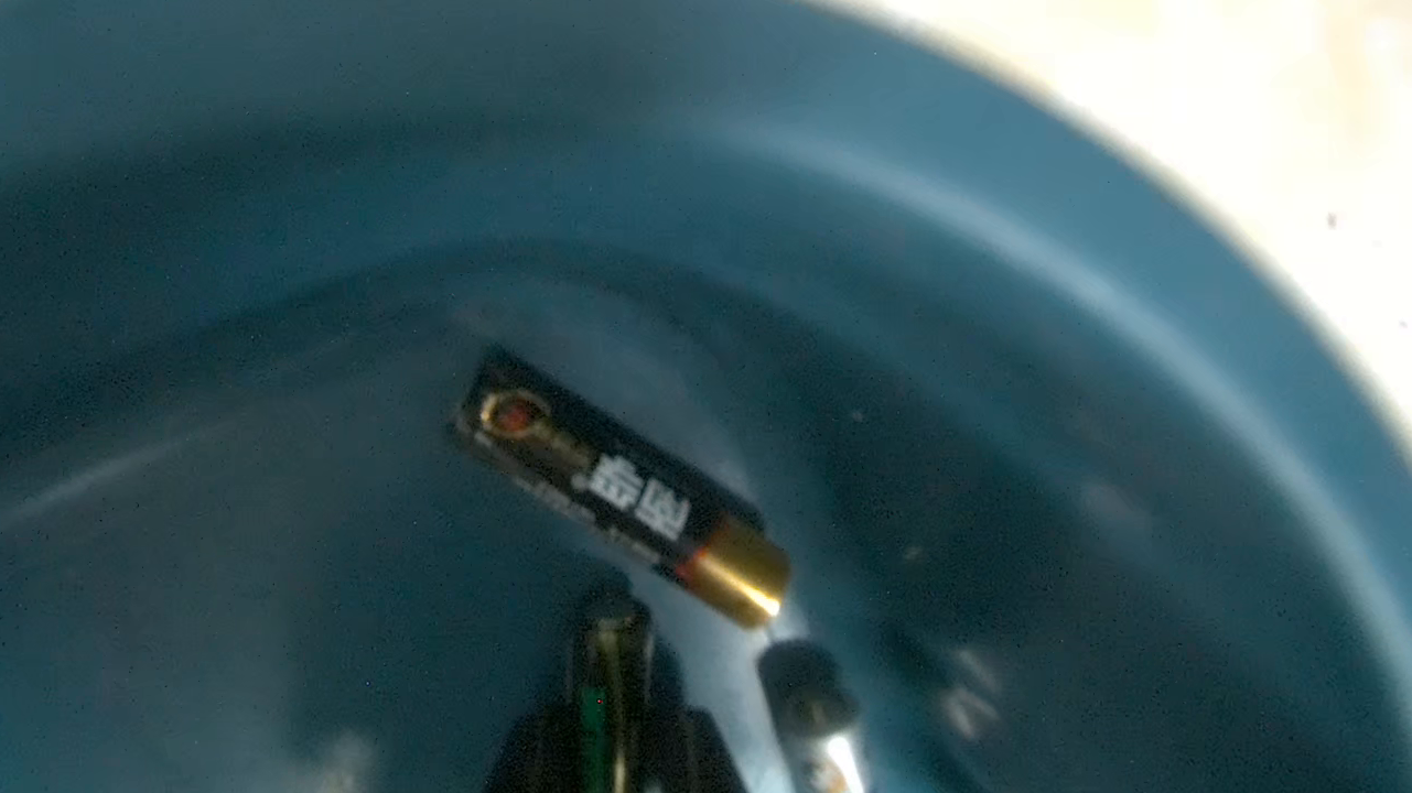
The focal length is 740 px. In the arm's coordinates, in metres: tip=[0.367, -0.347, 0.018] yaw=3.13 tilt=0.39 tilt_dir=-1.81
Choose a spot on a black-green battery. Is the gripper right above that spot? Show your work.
Black-green battery: at (605, 785)
Spot straight below the gripper: (632, 746)
Gap right in the image ≈ -0.004 m
Gap up in the image ≈ 0.001 m
Image right, in the arm's axes = (cos(yaw), sin(yaw)) = (cos(3.13), sin(3.13)) = (-1.000, 0.012)
Image up, in the arm's axes = (-sin(yaw), cos(yaw)) = (-0.012, -1.000)
Move = gap right × image right + gap up × image up = -0.004 × (-1.000, 0.012) + 0.001 × (-0.012, -1.000) = (0.004, -0.001) m
Goal = tip + move = (0.367, -0.347) + (0.004, -0.001) = (0.371, -0.348) m
Length of the move = √(0.004² + (-0.001)²) = 0.004 m
Lined up (within 0.02 m)? 0.004 < 0.02, so yes
